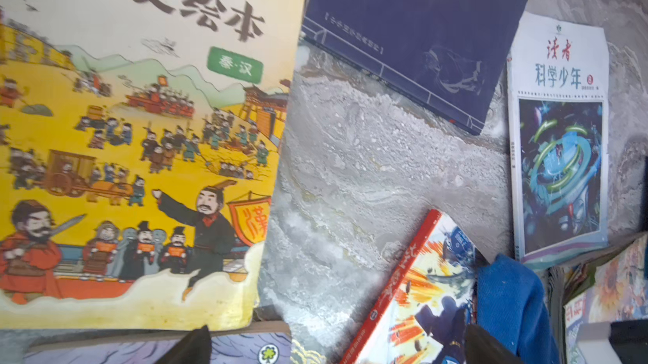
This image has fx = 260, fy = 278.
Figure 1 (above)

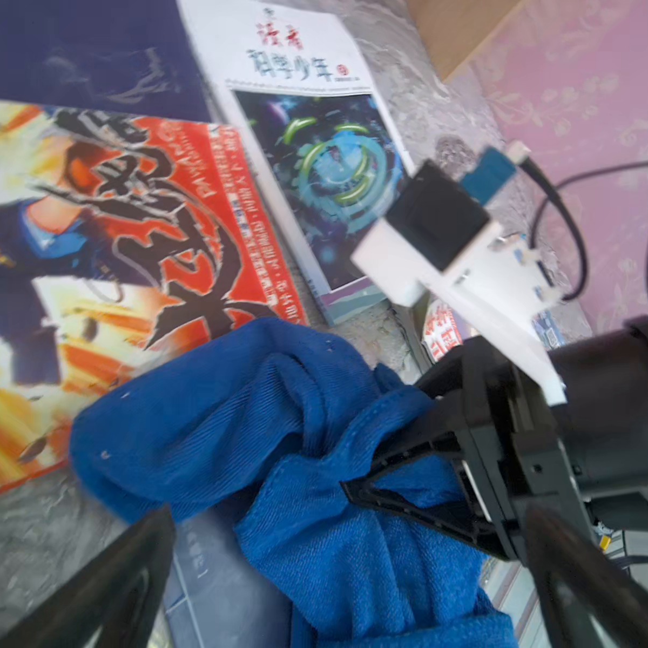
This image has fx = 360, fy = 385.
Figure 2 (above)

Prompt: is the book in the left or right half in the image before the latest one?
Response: Left

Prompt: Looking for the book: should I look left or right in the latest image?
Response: Left

